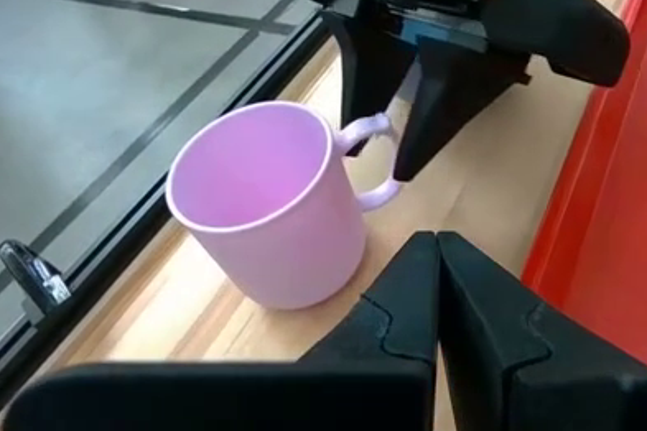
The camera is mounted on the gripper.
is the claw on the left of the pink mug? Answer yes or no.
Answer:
No
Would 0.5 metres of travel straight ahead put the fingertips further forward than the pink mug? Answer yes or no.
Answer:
Yes
